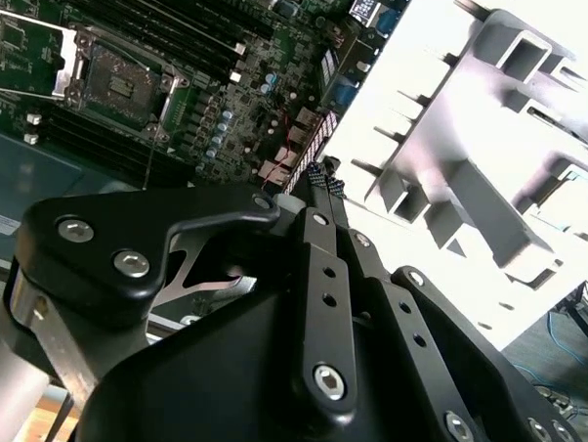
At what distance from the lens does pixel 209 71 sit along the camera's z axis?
321mm

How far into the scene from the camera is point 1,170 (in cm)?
31.7

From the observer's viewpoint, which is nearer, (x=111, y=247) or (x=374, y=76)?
(x=111, y=247)

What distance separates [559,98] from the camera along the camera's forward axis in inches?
13.46

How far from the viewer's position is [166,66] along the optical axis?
32.0 centimetres

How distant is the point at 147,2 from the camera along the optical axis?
294mm

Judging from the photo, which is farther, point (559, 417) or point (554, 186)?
point (554, 186)

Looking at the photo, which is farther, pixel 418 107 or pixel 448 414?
pixel 418 107

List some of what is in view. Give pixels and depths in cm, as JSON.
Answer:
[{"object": "socket", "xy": [123, 83], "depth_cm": 32.8}]

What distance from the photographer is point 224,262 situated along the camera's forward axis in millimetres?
108

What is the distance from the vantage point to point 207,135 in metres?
0.352

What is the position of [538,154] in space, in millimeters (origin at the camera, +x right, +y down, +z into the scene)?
(234, -63, 371)

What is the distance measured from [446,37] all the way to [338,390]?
33.9cm

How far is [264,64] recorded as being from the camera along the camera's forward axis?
318 millimetres

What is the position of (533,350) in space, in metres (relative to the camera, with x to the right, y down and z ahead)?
(1.071, 0.578, 1.734)

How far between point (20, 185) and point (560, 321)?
1.940m

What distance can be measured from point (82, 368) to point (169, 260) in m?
0.035

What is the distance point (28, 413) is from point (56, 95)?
33.0 cm
